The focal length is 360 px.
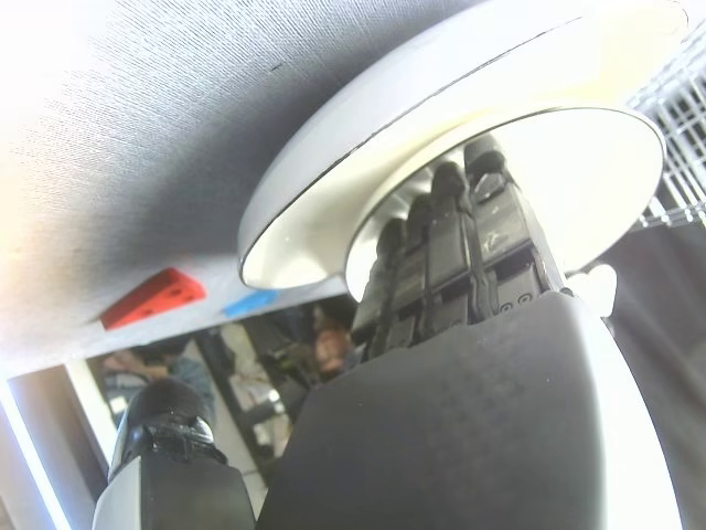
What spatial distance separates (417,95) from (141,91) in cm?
5.8

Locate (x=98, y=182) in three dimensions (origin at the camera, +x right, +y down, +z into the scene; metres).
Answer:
(-0.074, -0.026, 0.094)

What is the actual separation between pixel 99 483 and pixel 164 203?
472 millimetres

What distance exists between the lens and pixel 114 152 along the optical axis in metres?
0.09

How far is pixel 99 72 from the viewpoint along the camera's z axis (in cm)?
6.7

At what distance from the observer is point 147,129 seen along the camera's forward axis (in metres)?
0.09

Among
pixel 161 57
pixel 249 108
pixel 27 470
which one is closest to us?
pixel 161 57

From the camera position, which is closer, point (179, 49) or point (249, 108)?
point (179, 49)

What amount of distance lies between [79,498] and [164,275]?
40.0 centimetres

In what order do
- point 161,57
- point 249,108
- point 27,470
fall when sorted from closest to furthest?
1. point 161,57
2. point 249,108
3. point 27,470

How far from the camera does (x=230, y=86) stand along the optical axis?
0.09 metres

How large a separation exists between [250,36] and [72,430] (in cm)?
51.8

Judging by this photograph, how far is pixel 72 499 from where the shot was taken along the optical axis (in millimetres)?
385

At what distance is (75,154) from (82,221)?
3.2 centimetres

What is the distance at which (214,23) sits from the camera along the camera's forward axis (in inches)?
2.76

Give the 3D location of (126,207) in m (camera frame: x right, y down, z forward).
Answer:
(-0.077, -0.023, 0.111)

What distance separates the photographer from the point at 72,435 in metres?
0.41

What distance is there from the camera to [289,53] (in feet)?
0.28

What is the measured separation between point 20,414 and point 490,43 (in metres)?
0.53

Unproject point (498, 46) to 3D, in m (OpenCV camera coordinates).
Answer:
(0.024, -0.047, 0.073)

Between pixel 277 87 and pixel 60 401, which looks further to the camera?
pixel 60 401

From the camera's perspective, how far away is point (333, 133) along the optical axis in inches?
3.20
